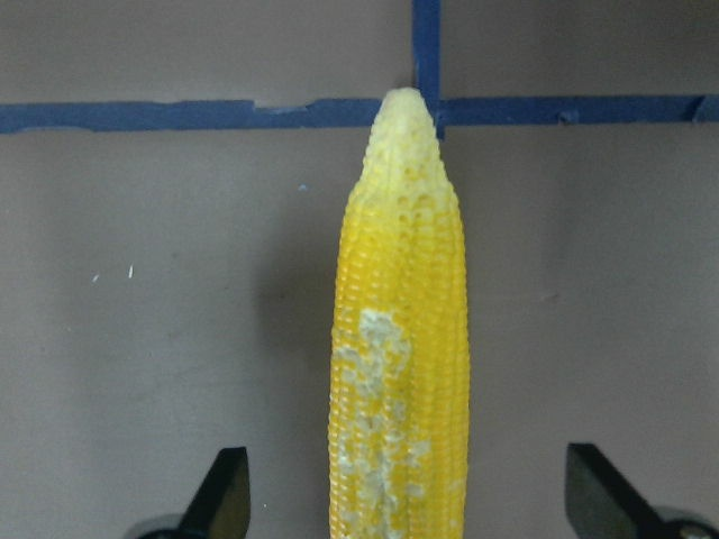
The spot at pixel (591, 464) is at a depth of 131 mm.
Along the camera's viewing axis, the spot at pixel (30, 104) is 157 mm out.
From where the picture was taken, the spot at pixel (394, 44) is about 158 mm away.
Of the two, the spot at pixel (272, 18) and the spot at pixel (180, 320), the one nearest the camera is the spot at pixel (272, 18).
